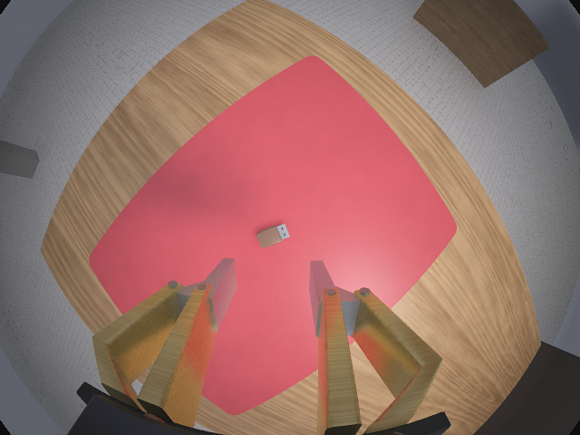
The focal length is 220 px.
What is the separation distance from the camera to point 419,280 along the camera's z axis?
23.7 cm

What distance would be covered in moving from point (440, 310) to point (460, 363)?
0.512 feet

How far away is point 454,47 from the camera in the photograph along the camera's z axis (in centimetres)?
98.6

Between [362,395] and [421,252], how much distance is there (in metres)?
0.220

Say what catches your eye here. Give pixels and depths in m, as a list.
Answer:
- plug [272,236]: 0.217 m

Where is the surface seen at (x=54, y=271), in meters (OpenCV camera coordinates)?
(-0.388, 0.089, 0.205)

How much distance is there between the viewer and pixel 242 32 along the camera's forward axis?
22.7cm

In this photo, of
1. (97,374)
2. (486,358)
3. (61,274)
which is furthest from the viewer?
(97,374)

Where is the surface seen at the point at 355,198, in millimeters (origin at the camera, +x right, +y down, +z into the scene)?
(71, -20, 230)

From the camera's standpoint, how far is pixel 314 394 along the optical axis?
227 millimetres

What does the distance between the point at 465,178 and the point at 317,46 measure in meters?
0.278

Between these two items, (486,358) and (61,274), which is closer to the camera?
(61,274)

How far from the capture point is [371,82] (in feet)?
0.776

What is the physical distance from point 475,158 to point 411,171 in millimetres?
1345

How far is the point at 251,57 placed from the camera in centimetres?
22.8

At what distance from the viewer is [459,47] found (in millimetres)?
954

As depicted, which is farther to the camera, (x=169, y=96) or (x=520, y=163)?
(x=520, y=163)

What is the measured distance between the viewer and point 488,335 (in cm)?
24.7
